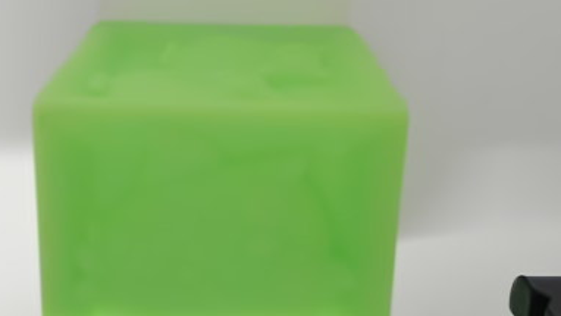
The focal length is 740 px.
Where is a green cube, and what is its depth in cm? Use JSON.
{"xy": [219, 165], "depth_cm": 10.9}
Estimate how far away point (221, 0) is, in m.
0.154
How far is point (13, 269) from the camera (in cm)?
17.2
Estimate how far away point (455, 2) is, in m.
0.154
